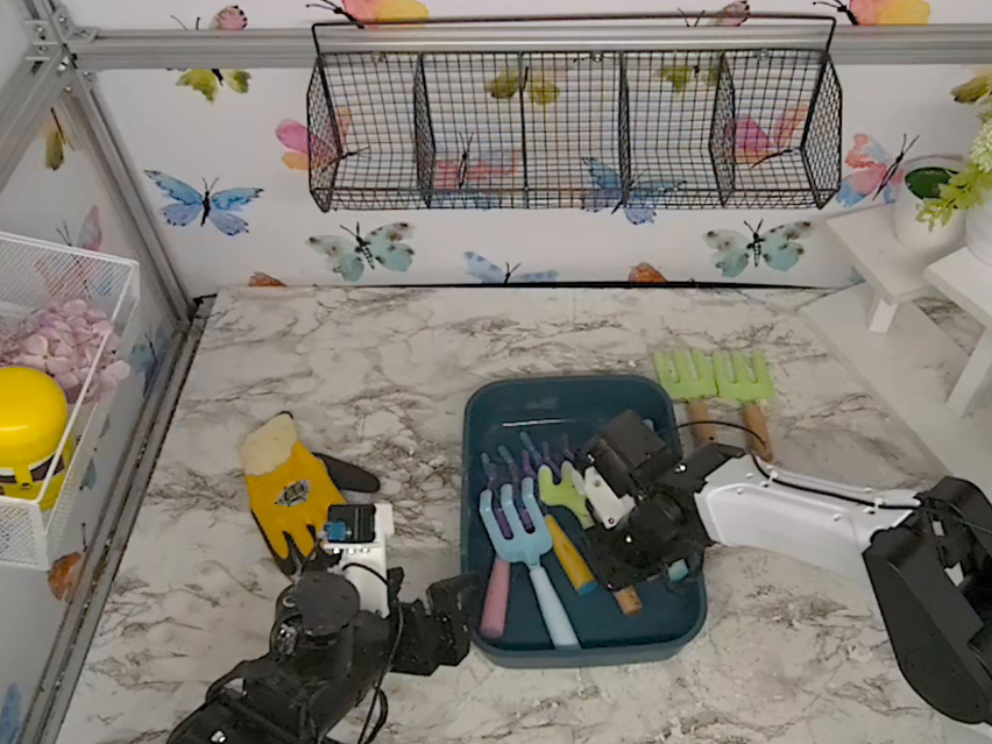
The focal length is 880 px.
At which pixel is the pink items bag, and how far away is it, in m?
(76, 344), 0.705 m
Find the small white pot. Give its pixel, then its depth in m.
(915, 179), 1.043 m
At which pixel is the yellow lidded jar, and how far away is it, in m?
(12, 418), 0.645 m
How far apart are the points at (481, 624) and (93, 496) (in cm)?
52.7
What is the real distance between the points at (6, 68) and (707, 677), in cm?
95.9
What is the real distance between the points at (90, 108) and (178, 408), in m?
0.37
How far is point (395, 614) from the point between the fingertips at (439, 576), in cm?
10.7
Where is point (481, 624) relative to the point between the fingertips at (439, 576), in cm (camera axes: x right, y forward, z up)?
2.9, 11.0, -7.3
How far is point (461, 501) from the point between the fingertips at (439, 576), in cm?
16.1
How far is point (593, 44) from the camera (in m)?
0.93
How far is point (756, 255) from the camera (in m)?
1.25
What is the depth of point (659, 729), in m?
0.87
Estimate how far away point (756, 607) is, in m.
0.95
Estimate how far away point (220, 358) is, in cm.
118.6
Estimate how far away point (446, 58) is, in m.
0.94
